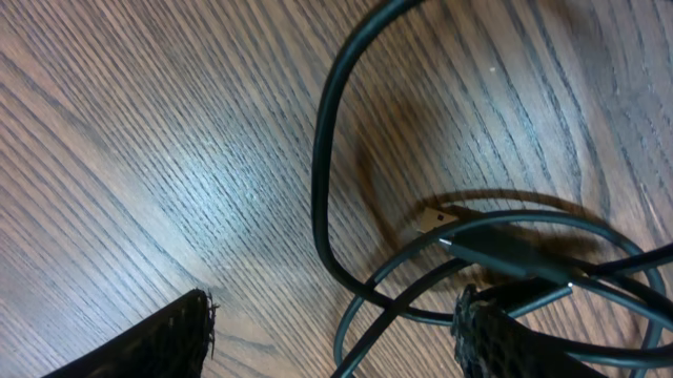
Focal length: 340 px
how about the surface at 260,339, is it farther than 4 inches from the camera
Yes
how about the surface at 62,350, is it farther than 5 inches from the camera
Yes
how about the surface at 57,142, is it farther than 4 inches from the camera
Yes
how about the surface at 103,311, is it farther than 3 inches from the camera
Yes
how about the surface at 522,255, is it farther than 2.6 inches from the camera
Yes
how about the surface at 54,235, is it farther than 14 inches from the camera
No
